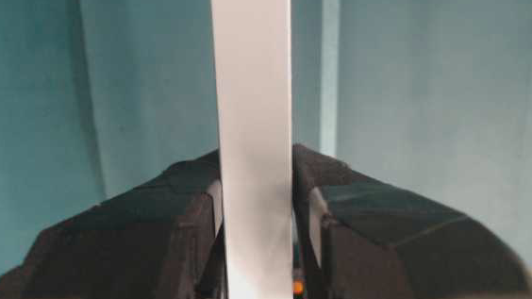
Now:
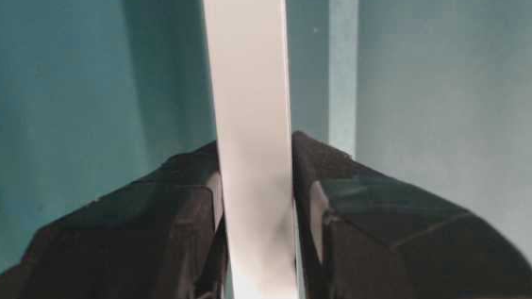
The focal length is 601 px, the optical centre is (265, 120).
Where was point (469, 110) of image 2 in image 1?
[415, 66]
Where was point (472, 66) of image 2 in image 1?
[415, 38]
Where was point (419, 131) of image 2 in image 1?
[385, 78]
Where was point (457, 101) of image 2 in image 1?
[408, 60]
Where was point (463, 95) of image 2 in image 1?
[411, 56]
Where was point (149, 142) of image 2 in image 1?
hidden
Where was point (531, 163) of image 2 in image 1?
[454, 102]
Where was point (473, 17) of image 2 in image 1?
[416, 9]
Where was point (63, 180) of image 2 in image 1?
[164, 106]
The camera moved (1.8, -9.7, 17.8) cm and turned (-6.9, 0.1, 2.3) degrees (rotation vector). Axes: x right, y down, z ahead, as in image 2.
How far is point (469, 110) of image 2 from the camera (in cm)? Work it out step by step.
Match in image 1: (415, 66)
Lens distortion: small
Without the rotation = (415, 66) rotated by (6.9, -0.1, -2.3) degrees = (413, -14)
Shift in y = -14 - 110 = -124 px
Pixels from centre = -14 - 120 = -134 px
Depth = (focal length · move down - pixels from centre · move ahead) / shift = (601 · (-9.7) - (-134) · 17.8) / (-124) = (-5829.7 - (-2385.2)) / (-124) = -3444.5 / (-124) = 27.8 cm
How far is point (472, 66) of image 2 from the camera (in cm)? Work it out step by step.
Match in image 1: (415, 38)
Lens distortion: small
Without the rotation = (415, 38) rotated by (6.9, -0.1, -2.3) degrees = (413, -43)
Shift in y = -43 - 66 = -109 px
Pixels from centre = -43 - 120 = -163 px
Depth = (focal length · move down - pixels from centre · move ahead) / shift = (601 · (-9.7) - (-163) · 17.8) / (-109) = (-5829.7 - (-2901.4)) / (-109) = -2928.3 / (-109) = 26.9 cm
